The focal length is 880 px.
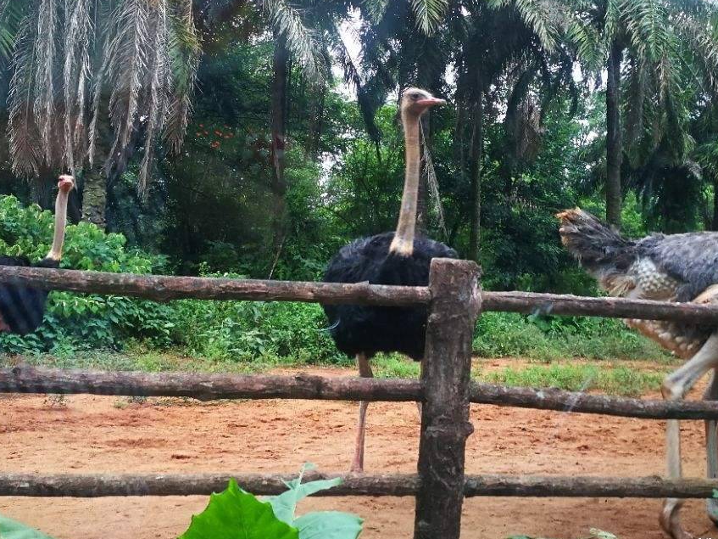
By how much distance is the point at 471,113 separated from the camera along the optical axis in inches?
562

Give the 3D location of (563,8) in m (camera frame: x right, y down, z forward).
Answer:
(3.00, -3.82, 12.92)

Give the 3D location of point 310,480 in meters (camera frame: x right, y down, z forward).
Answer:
(-0.15, 0.67, 2.83)

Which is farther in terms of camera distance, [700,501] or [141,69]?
[141,69]

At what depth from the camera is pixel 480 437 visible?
5.88m

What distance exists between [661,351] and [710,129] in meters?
10.7

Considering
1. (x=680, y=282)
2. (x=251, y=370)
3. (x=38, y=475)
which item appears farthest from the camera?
(x=251, y=370)

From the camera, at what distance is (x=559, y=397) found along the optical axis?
3.03 meters

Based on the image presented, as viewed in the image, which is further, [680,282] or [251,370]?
[251,370]

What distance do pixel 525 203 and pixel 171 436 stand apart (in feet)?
34.2

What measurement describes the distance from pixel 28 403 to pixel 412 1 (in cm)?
815

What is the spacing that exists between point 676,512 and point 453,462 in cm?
134

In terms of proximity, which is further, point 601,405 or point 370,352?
point 370,352

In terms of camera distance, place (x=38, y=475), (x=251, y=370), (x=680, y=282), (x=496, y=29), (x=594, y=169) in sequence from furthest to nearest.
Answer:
(x=594, y=169) > (x=496, y=29) > (x=251, y=370) > (x=680, y=282) > (x=38, y=475)

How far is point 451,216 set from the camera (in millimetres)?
14140

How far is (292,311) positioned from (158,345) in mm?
1432

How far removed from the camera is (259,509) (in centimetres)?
107

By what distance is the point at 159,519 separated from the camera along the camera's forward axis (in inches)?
143

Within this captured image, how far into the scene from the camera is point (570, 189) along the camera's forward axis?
54.2 ft

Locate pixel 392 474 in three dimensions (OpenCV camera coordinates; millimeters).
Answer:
(107, 649, 2797)

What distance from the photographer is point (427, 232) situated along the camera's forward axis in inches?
510

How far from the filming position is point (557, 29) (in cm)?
1276

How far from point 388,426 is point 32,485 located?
3.89m
